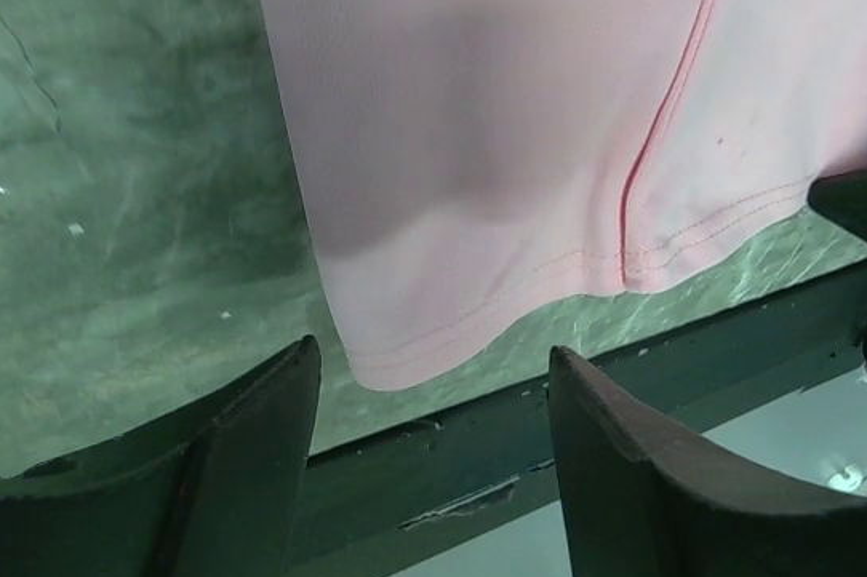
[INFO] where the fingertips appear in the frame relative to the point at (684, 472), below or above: above
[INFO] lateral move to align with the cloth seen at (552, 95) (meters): right by 0.030
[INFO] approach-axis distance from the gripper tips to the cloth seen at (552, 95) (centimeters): 6.0
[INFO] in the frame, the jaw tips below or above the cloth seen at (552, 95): below
